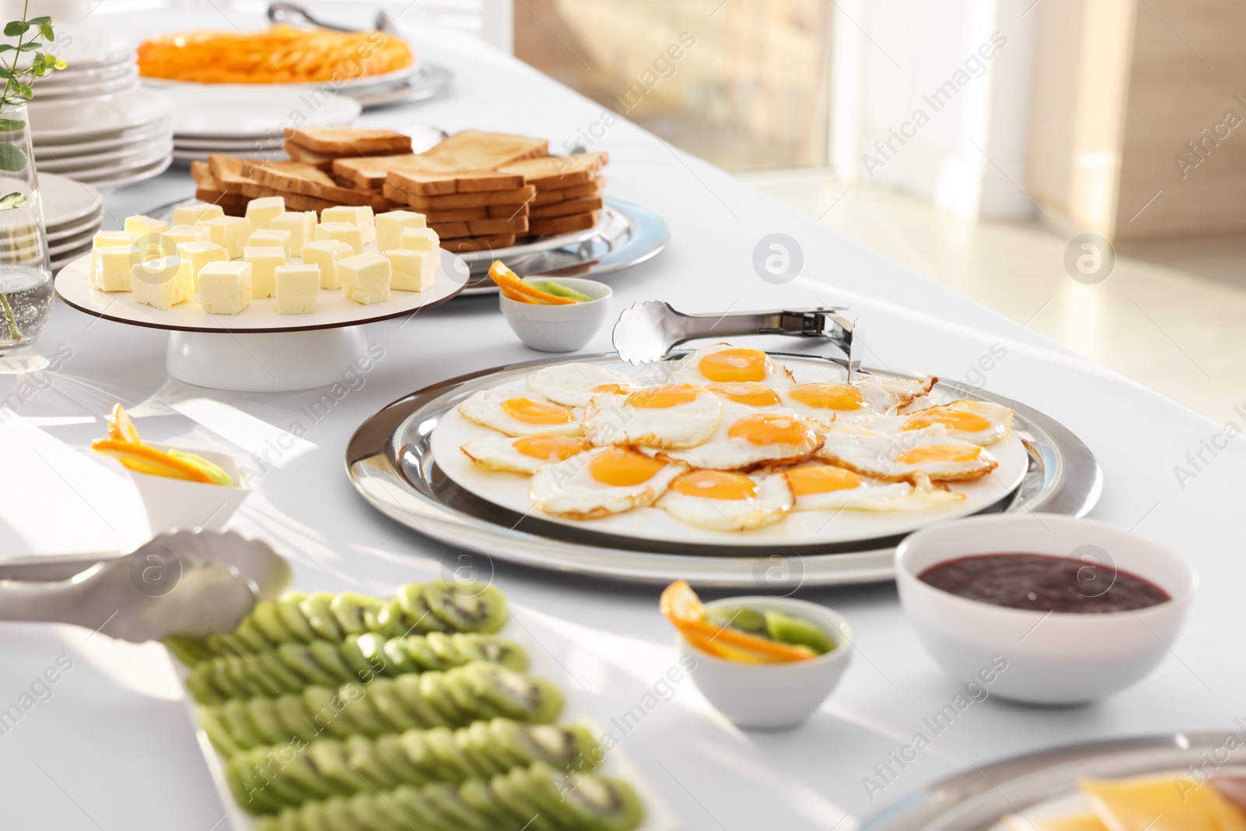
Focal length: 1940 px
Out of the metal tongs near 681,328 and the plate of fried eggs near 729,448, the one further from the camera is the metal tongs.
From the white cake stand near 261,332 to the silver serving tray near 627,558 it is 38 cm.
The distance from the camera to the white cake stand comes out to 133 cm.
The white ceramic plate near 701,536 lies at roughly 111 cm from the camera.
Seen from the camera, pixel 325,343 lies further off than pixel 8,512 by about 20 cm.
